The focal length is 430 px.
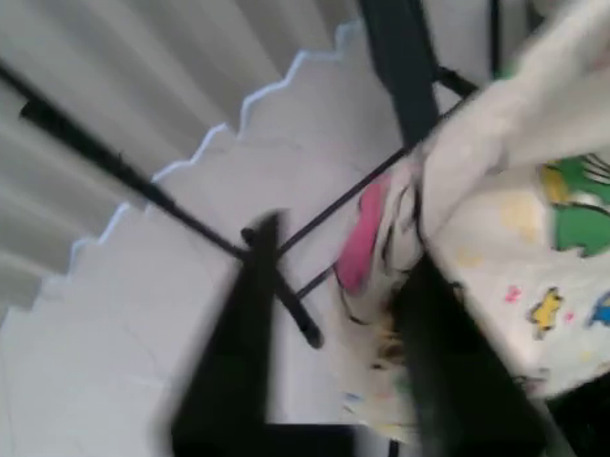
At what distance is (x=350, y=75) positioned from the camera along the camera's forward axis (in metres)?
1.338

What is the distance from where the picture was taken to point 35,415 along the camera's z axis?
122.8 centimetres

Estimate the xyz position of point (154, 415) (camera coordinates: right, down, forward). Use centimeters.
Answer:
(-39.4, 49.3, 108.5)

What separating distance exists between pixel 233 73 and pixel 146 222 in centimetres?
56.4

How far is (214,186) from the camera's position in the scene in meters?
1.359

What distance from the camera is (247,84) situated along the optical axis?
1.398 metres

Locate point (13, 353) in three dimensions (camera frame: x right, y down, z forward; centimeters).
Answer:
(-97.4, 41.8, 136.7)

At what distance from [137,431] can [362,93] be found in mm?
1146

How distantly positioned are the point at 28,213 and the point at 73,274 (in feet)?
0.846

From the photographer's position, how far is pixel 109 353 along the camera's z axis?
4.042ft

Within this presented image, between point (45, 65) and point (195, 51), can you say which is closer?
point (45, 65)

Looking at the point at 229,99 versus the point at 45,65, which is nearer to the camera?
the point at 45,65

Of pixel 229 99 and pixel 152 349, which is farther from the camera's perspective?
pixel 229 99

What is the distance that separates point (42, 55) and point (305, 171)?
2.415 feet

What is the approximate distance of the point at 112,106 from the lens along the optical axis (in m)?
1.204

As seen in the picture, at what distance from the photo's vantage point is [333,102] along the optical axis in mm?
1318

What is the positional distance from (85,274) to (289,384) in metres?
0.837

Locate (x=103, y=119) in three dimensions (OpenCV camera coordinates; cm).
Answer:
(-59.1, -32.0, 122.4)

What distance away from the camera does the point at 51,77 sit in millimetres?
1070

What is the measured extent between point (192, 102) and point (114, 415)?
94.7 cm

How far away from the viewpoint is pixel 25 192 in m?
1.226
